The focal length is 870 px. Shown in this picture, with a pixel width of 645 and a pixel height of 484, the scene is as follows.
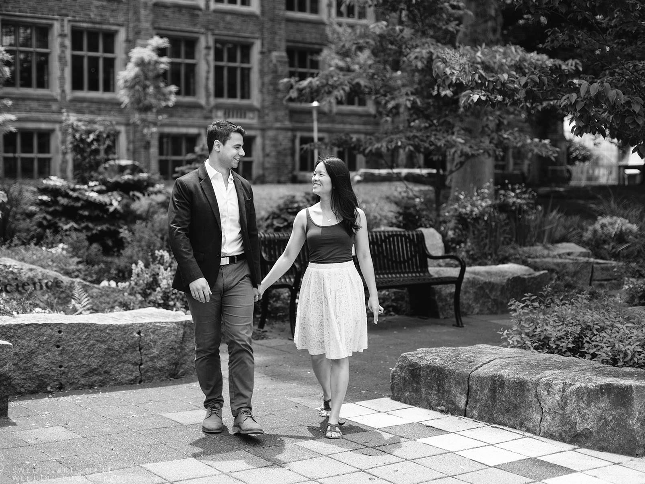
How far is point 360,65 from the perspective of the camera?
49.5ft

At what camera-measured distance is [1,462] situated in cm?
484

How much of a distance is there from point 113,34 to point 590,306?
1014 inches

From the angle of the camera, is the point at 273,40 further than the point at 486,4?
Yes

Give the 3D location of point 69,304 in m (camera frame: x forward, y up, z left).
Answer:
(8.63, -0.62, 2.51)

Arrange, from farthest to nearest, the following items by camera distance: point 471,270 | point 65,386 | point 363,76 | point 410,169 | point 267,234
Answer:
point 410,169
point 363,76
point 471,270
point 267,234
point 65,386

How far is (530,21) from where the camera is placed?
805 cm

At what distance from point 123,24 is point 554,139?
18.3 m

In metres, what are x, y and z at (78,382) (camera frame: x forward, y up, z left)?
(6.77, -1.09, 1.91)

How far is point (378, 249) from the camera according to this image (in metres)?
10.4

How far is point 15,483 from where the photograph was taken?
4.48 m

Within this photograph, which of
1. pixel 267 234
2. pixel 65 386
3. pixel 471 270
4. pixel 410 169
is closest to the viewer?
pixel 65 386

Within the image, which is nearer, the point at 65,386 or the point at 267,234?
the point at 65,386

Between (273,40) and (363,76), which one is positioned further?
(273,40)

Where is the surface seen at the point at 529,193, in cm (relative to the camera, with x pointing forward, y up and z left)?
(1687, 95, -403)

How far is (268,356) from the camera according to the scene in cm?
830

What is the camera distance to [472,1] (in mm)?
17767

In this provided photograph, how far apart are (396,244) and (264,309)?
6.39ft

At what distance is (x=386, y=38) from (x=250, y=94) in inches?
763

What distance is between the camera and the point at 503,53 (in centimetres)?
1290

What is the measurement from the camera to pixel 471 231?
14.2m

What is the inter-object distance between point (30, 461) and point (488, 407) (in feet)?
9.53

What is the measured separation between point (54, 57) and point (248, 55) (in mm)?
7531
